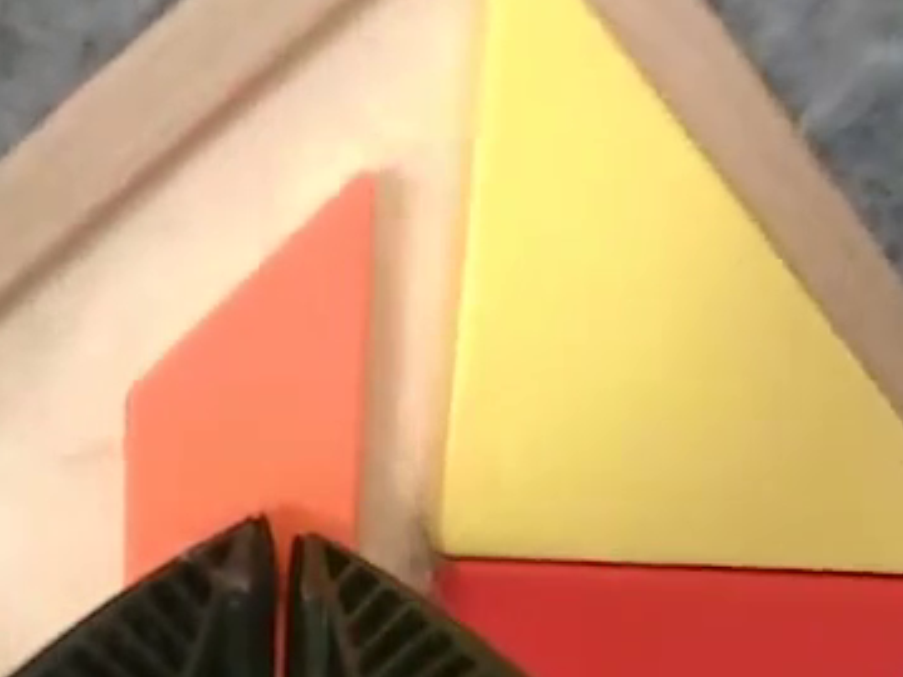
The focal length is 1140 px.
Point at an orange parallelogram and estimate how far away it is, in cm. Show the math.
Pixel: (265, 406)
Endpoints: (150, 372), (366, 383)
Apparent size = sqrt((366 - 150)^2 + (383 - 372)^2) = 216 px
Actual size ≈ 2.4 cm
Distance = focal length * actual size / apparent size = 1140 * 2.4 / 216 = 12.7 cm
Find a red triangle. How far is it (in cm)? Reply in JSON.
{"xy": [718, 658], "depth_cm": 13.5}
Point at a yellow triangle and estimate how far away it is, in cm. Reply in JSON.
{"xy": [667, 381], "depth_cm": 12.9}
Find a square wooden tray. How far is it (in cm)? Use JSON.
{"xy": [13, 205], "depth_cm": 12.0}
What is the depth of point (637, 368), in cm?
12.8
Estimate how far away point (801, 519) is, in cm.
13.3
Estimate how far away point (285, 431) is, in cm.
12.6
